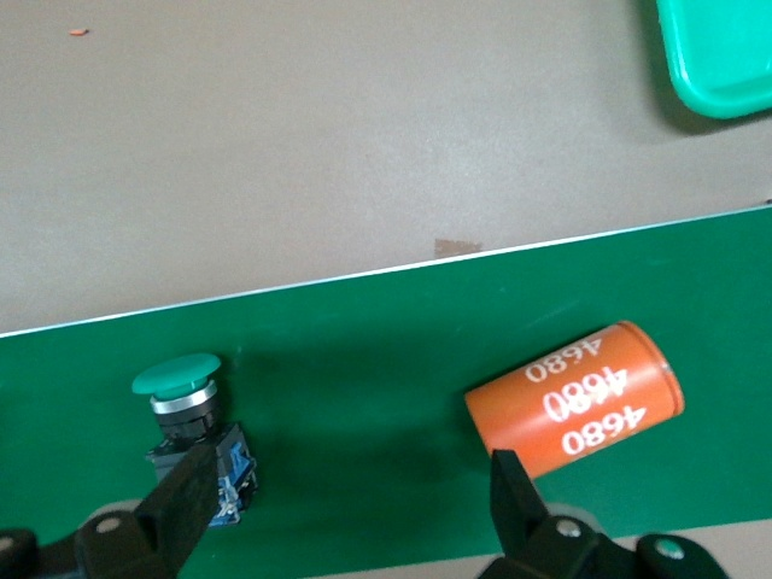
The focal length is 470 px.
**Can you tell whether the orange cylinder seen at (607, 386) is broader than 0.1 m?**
No

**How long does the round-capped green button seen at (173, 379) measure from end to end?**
Around 0.041 m

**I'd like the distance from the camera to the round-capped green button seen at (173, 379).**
Around 0.215 m

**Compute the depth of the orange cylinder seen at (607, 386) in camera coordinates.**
Around 0.195 m

